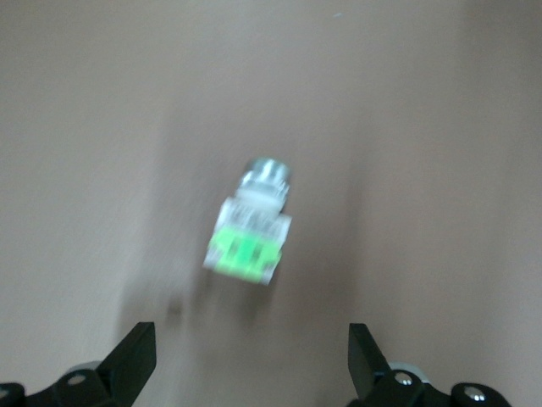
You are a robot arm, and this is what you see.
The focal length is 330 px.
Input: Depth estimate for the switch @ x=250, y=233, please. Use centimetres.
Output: 18.0 cm.
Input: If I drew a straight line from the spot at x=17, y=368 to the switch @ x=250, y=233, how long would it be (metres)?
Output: 0.141 m.
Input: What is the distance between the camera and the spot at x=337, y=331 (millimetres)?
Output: 199 mm.
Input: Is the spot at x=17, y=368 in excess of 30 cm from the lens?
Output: Nope.
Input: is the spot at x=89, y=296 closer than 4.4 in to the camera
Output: Nope.
